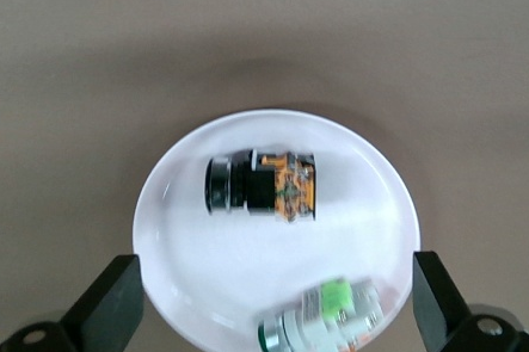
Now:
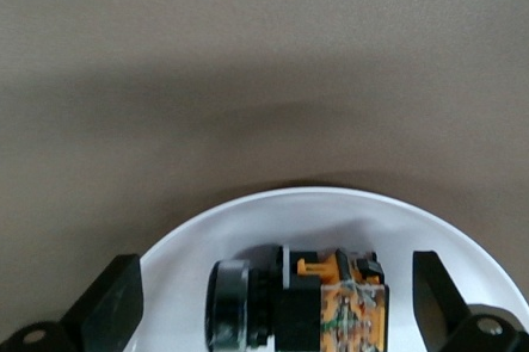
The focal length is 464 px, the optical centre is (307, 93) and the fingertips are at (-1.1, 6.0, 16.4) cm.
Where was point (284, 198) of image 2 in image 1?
[255, 117]
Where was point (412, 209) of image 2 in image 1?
[337, 126]
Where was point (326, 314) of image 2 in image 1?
[278, 186]
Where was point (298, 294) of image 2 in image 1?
[261, 173]
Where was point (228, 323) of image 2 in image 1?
[219, 191]
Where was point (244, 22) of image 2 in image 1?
[226, 5]
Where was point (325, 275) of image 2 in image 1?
[278, 164]
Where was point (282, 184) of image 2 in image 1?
[254, 110]
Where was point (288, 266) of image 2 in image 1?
[255, 160]
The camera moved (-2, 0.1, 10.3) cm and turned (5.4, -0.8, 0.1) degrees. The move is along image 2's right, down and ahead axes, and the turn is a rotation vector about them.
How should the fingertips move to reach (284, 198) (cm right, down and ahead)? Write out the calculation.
Match in image 1: (255, 117)
Lens distortion: small
With the camera's turn undone = (255, 117) rotated by (-5.4, 0.8, -0.1) degrees = (261, 161)
Parallax in y = 161 − 198 = -37 px
Pixels from centre = 161 − 93 = 68 px
Depth = (focal length × move down − pixels from centre × move ahead) / parallax = (464 × 0.1 − 68 × 10.3) / (-37) = (46.4 − 700.4) / (-37) = -654 / (-37) = 17.7 cm
Right of the camera = (x − centre x) × depth / focal length = (284 − 307) × 17.7 / 464 = -0.9 cm
Down from the camera = (y − centre y) × depth / focal length = (198 − 93) × 17.7 / 464 = 4.0 cm
From the fingertips = (right, down, depth) − fingertips = (-0.9, 4.0, 17.7) − (-1.1, 6.0, 16.4) = (0.2, -2.0, 1.3) cm
Between the fingers? no
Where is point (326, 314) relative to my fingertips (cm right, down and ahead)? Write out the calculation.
Match in image 1: (278, 186)
Lens distortion: small
With the camera's turn undone = (278, 186) rotated by (-5.4, 0.8, -0.1) degrees = (284, 232)
Parallax in y = 232 − 314 = -82 px
Pixels from centre = 232 − 93 = 139 px
Depth = (focal length × move down − pixels from centre × move ahead) / parallax = (464 × 0.1 − 139 × 10.3) / (-82) = (46.4 − 1431.7) / (-82) = -1385.3 / (-82) = 16.9 cm
Right of the camera = (x − centre x) × depth / focal length = (326 − 307) × 16.9 / 464 = 0.7 cm
Down from the camera = (y − centre y) × depth / focal length = (314 − 93) × 16.9 / 464 = 8.0 cm
From the fingertips = (right, down, depth) − fingertips = (0.7, 8.0, 16.9) − (-1.1, 6.0, 16.4) = (1.8, 2.0, 0.5) cm
Between the fingers? no
